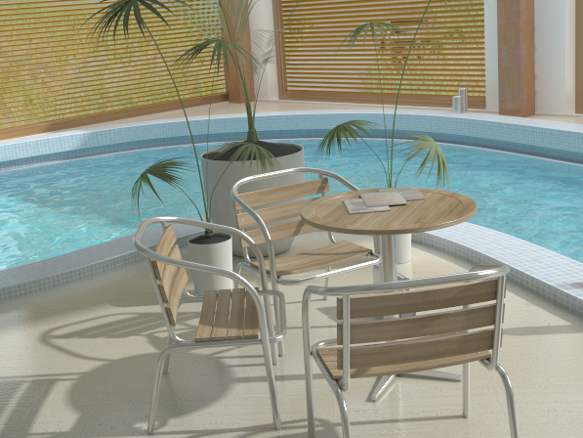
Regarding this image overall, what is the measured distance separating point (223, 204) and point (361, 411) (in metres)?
2.19

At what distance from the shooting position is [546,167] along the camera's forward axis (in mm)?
8709

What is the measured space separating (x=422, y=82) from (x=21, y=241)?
1247 centimetres

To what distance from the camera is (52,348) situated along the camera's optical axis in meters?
4.19

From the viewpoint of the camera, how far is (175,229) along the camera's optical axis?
234 inches

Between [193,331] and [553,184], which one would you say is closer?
[193,331]

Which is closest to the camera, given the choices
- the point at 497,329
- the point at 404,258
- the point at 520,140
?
the point at 497,329

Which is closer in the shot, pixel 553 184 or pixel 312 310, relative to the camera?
pixel 312 310

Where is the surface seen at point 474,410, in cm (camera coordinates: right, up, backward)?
(69, -72, -335)

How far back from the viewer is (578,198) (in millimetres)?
7416

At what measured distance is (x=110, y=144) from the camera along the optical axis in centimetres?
1131

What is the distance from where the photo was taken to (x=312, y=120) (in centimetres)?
1133

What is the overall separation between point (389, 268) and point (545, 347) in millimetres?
851

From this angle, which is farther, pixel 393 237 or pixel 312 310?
pixel 312 310

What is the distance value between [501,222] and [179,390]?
390 centimetres

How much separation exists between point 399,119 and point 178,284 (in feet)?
24.9

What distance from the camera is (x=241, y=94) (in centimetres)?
1369

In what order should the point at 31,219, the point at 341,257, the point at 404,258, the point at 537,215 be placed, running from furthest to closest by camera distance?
the point at 31,219, the point at 537,215, the point at 404,258, the point at 341,257

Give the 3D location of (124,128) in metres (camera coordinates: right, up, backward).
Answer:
(-2.22, 1.20, -11.36)

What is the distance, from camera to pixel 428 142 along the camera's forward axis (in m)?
4.85

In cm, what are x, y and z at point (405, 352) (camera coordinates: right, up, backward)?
(36, -42, -276)

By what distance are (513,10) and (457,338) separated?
7926mm

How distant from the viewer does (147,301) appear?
4772 mm
